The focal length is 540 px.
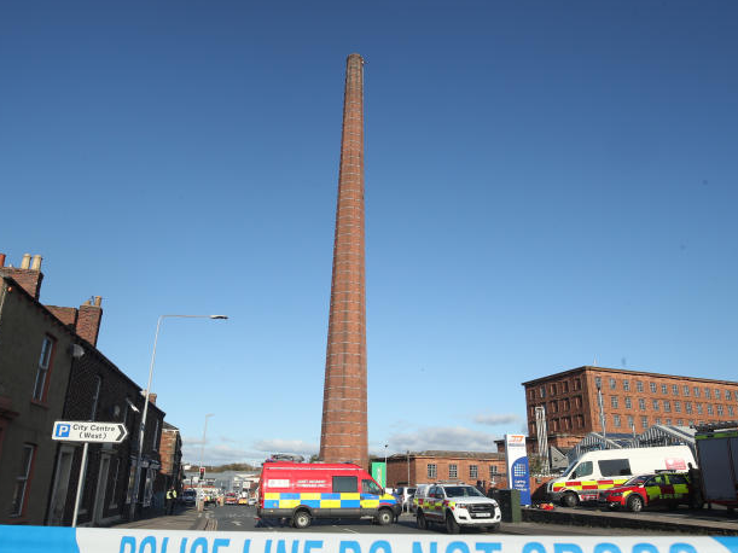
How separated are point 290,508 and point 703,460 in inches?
629

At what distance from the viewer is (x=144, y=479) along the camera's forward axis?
3250 cm

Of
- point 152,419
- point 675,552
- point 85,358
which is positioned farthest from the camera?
point 152,419

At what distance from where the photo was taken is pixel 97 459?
69.5 feet

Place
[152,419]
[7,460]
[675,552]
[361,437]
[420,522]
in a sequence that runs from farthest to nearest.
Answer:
[361,437] > [152,419] > [420,522] > [7,460] > [675,552]

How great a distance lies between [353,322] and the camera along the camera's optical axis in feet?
137

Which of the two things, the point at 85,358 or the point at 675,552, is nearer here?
the point at 675,552

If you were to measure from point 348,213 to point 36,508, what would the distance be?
3174 cm

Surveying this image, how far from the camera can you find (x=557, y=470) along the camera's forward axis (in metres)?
42.9

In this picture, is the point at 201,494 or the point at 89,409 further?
the point at 201,494

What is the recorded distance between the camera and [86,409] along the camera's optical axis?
63.3 feet

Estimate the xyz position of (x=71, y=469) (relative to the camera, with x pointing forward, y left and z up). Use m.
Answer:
(18.76, 10.62, -6.91)

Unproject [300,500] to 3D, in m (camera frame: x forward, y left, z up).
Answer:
(22.34, 2.94, -9.53)

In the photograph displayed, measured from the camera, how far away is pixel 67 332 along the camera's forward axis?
56.6ft

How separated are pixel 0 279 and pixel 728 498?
23.1m

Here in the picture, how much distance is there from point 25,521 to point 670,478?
24164 mm

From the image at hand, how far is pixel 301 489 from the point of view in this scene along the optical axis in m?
22.5

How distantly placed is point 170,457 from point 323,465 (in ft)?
108

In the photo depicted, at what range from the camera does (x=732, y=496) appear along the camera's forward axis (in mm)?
18137

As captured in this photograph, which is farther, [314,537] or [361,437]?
[361,437]

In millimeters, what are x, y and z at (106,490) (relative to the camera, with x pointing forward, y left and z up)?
(22824, 11419, -9368)

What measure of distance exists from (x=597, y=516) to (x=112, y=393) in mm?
19846

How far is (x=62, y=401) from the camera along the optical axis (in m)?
17.1
